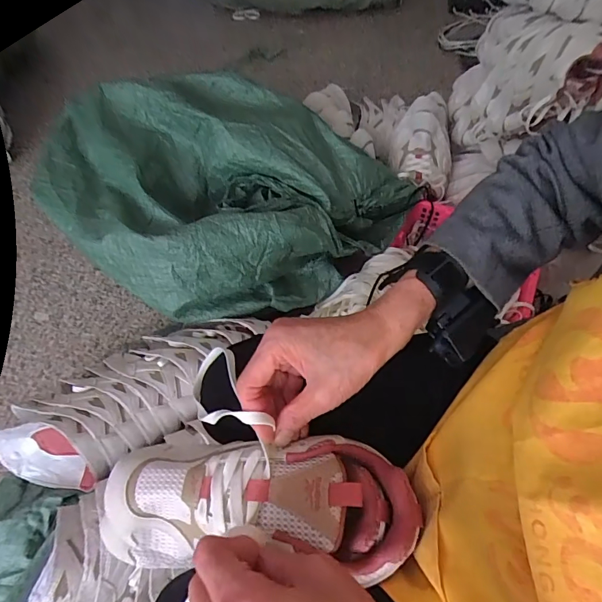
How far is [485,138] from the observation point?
2.600ft

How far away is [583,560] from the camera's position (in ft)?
0.628

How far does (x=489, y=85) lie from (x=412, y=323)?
58.1cm

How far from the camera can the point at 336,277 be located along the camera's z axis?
80.5 cm

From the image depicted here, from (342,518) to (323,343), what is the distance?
12.1 cm

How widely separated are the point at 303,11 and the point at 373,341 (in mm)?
929

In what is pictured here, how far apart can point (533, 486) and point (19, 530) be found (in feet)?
2.320

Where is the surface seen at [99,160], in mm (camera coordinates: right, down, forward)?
(-342, -238, 681)

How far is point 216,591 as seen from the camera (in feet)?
0.623

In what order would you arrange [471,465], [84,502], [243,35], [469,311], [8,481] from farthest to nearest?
[243,35] > [8,481] > [84,502] > [469,311] > [471,465]

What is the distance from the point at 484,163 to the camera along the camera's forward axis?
0.842 m

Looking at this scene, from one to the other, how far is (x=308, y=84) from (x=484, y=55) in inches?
19.65

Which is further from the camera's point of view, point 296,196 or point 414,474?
point 296,196

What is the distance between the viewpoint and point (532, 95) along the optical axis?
0.630 m

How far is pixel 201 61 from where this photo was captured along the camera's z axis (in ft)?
4.105

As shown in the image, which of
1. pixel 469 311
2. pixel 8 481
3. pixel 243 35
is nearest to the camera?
pixel 469 311

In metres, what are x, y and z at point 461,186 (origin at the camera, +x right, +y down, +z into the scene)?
(0.346, -0.246, 0.867)

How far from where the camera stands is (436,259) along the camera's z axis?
323 millimetres

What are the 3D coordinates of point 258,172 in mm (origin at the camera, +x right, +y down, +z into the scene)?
(-76, -230, 717)

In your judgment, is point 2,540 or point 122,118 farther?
point 122,118

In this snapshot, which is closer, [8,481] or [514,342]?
[514,342]

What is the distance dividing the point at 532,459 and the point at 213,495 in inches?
8.40

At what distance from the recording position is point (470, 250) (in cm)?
32.1
